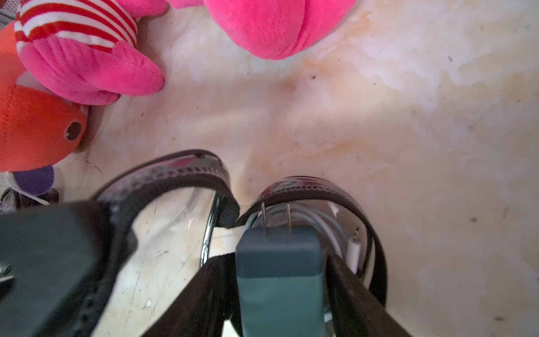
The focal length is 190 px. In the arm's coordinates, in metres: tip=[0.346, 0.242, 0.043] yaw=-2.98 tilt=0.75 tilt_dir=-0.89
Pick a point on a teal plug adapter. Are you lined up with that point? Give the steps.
Teal plug adapter: pixel (280, 280)
Going straight down, the gripper lands at: (272, 273)
Gap right in the picture ≈ 0.011 m
Gap up in the picture ≈ 0.003 m
Picture right, in the arm's axes = (cos(yaw), sin(yaw)) = (cos(-2.98), sin(-2.98)) = (-0.987, -0.161)
Picture up, in the arm's axes = (-sin(yaw), cos(yaw)) = (0.161, -0.987)
Move = gap right · picture right + gap up · picture up = 0.011 · (-0.987, -0.161) + 0.003 · (0.161, -0.987) = (-0.010, -0.005) m
New position = tip + move = (0.346, 0.242) + (-0.010, -0.005) = (0.336, 0.237) m
Length of the move = √((-0.010)² + (-0.005)²) = 0.011 m
Lined up (within 0.02 m)? 0.011 < 0.02, so yes
